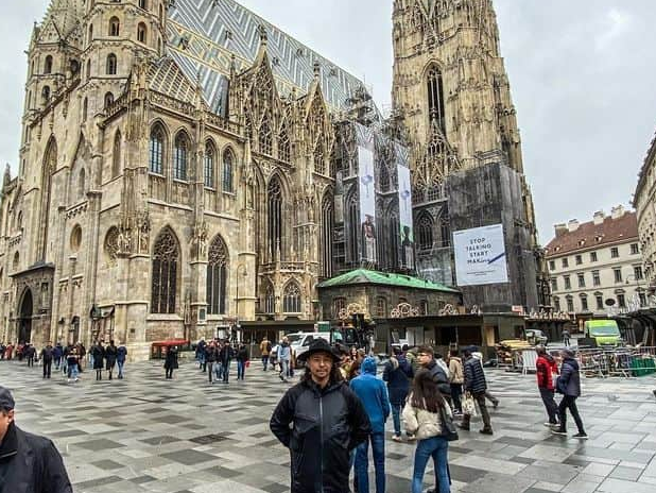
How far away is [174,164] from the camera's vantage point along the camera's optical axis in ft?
100

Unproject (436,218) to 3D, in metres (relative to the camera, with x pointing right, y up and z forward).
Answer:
(9.98, 2.65, 44.95)

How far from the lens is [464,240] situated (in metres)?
40.8

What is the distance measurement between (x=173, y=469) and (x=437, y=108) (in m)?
47.4

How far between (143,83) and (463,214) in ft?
90.4

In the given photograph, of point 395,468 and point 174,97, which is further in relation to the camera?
point 174,97

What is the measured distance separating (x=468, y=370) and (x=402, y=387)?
78.7 inches

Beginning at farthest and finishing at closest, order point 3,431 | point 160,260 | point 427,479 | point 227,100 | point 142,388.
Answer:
point 227,100, point 160,260, point 142,388, point 427,479, point 3,431

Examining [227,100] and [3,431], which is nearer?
[3,431]

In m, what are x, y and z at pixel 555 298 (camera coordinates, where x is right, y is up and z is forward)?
(29.69, -6.69, 64.11)

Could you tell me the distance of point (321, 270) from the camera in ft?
132

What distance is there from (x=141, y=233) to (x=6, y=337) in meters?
17.7

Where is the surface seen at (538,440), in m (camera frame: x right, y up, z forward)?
(3.40, -3.14, 7.92)

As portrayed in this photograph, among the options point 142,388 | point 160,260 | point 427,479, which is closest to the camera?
point 427,479

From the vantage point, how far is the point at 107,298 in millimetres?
27489

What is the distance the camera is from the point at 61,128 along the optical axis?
1369 inches

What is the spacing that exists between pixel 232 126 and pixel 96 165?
9634mm

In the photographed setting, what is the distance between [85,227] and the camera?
98.0 ft

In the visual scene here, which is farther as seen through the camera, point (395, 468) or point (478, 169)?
point (478, 169)

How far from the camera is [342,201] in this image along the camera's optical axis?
42.3 meters

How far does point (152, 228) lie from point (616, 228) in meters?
55.9

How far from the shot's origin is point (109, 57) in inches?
1261

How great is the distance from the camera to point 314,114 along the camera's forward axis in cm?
4283
